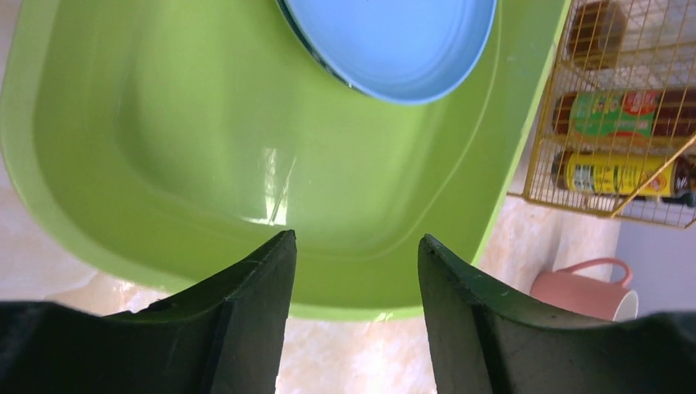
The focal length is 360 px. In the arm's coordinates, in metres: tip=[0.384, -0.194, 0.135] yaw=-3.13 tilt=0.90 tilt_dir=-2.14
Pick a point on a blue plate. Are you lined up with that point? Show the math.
Blue plate: at (400, 47)
Going straight down, the gripper lands at: (257, 203)
Gap right in the picture: about 0.109 m
Gap up in the picture: about 0.114 m
Picture right, in the arm's axes = (cos(yaw), sin(yaw)) = (cos(-3.13), sin(-3.13)) = (-1.000, -0.012)
Picture up, in the arm's axes = (-sin(yaw), cos(yaw)) = (0.012, -1.000)
Move = gap right * picture right + gap up * picture up = 0.109 * (-1.000, -0.012) + 0.114 * (0.012, -1.000) = (-0.108, -0.115) m
Target = tip + move = (0.384, -0.194) + (-0.108, -0.115) = (0.276, -0.309) m
Distance to move = sqrt((-0.108)^2 + (-0.115)^2) = 0.158 m
Lined up (within 0.02 m)? 0.158 >= 0.02, so no
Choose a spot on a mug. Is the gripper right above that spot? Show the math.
Mug: at (590, 297)
Going straight down, the gripper lands at: (257, 203)
Gap right in the picture: about 0.389 m
Gap up in the picture: about -0.147 m
Picture right, in the arm's axes = (cos(yaw), sin(yaw)) = (cos(-3.13), sin(-3.13)) = (-1.000, -0.012)
Picture up, in the arm's axes = (-sin(yaw), cos(yaw)) = (0.012, -1.000)
Move = gap right * picture right + gap up * picture up = 0.389 * (-1.000, -0.012) + (-0.147) * (0.012, -1.000) = (-0.391, 0.142) m
Target = tip + move = (0.384, -0.194) + (-0.391, 0.142) = (-0.007, -0.052) m
Distance to move = sqrt((-0.391)^2 + 0.142^2) = 0.416 m
Lined up (within 0.02 m)? 0.416 >= 0.02, so no
